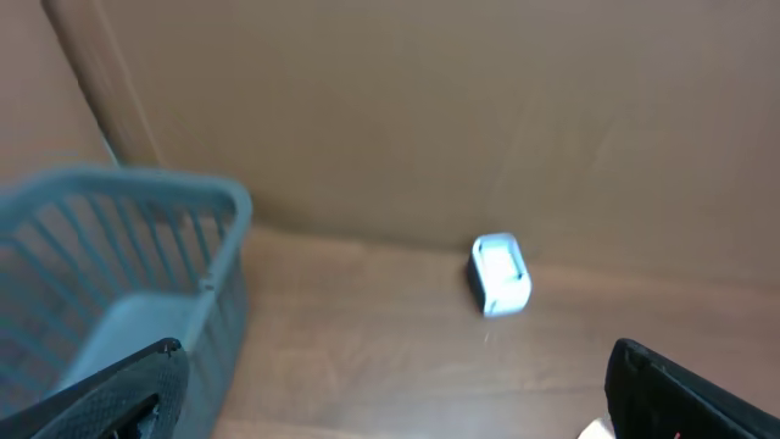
Could you tell me whether the scanner at x=500, y=274 would fit into a gap 200 millimeters wide? Format: JSON
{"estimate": true}
Estimate how far from the lens the basket at x=122, y=281 is. (Unit: millimeters) Format: JSON
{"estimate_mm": 667}
